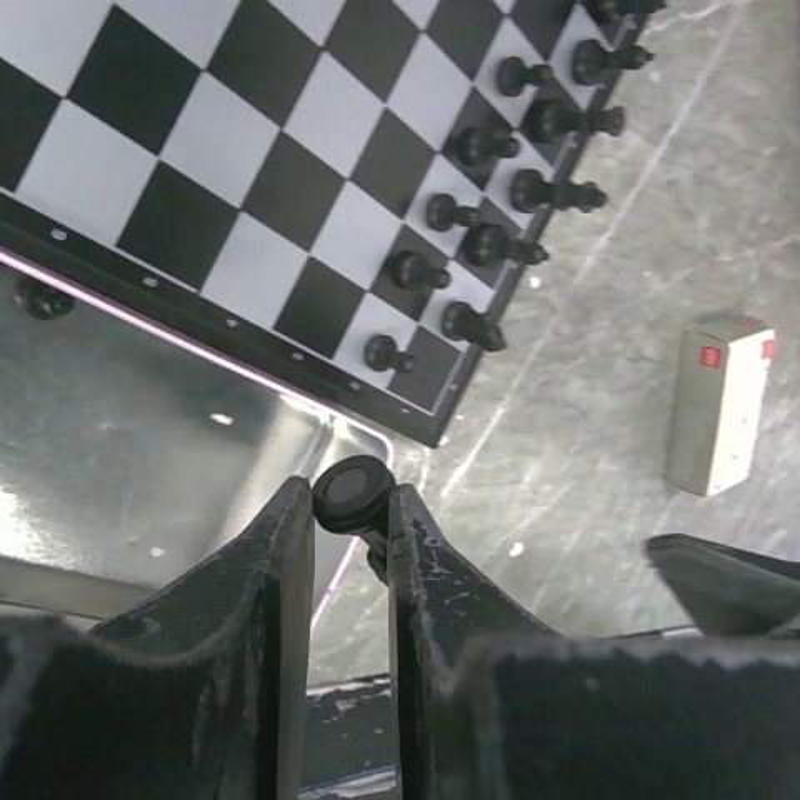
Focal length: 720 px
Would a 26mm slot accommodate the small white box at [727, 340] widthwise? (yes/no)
no
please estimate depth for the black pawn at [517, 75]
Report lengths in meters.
Roughly 0.298m.
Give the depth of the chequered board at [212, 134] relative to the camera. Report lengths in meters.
That's 0.235m.
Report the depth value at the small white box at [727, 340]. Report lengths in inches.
Depth: 17.8in.
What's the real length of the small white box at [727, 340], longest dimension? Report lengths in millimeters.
Around 122mm, longest side.
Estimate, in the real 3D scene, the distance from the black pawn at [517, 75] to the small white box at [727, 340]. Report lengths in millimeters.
About 243mm.
